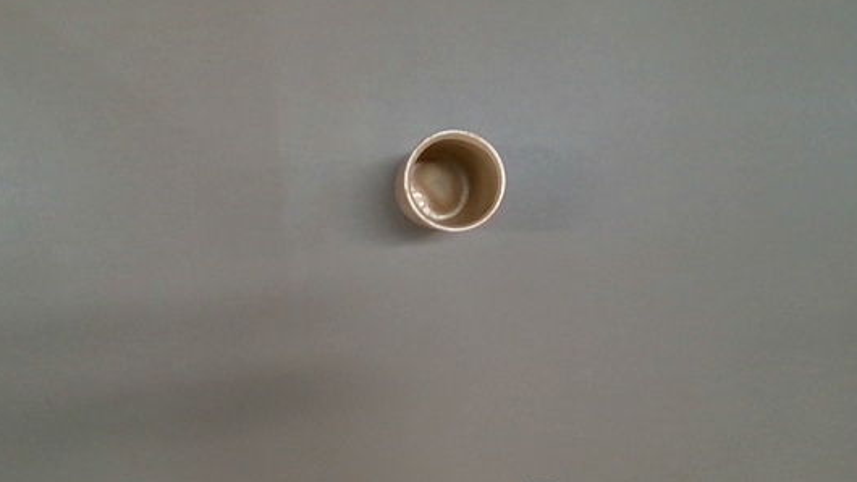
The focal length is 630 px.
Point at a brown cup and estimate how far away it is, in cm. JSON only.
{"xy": [451, 177], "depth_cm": 61.1}
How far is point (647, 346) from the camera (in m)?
0.642
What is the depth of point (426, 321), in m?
0.634
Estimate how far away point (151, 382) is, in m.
0.631
